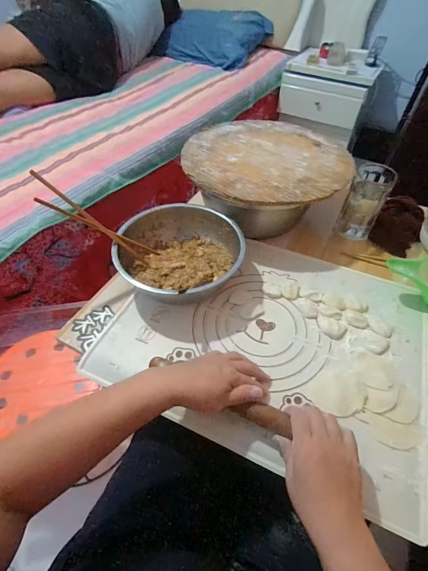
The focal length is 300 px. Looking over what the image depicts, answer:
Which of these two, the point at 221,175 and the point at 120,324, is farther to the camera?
the point at 221,175

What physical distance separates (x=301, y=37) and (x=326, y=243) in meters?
1.70

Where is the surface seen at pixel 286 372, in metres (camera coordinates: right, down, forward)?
(0.112, 0.134, 0.471)

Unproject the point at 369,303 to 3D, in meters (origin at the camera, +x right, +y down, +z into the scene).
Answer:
(0.288, 0.033, 0.563)

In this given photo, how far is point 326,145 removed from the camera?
695 millimetres

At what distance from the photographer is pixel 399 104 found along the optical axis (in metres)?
1.64

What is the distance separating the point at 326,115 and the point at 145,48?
988 mm

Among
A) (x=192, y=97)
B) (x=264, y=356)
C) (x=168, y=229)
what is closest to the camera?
(x=264, y=356)

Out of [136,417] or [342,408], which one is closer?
[136,417]

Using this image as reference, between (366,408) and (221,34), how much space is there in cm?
192.6

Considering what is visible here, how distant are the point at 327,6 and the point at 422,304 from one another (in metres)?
1.94

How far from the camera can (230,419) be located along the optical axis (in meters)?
0.42

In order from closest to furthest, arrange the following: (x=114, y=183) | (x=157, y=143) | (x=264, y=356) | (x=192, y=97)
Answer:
1. (x=264, y=356)
2. (x=114, y=183)
3. (x=157, y=143)
4. (x=192, y=97)

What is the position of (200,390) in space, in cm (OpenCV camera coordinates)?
(-1.6, 12.4, 35.9)

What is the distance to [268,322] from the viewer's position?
52.7cm

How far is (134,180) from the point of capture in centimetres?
97.8

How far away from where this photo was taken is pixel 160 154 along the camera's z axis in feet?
3.52

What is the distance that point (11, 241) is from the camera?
74.4cm

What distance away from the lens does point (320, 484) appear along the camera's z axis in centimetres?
31.0

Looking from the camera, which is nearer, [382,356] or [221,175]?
[382,356]

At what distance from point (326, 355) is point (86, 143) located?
0.99m

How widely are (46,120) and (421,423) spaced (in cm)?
140.2

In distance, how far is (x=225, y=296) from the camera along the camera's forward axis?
555 millimetres
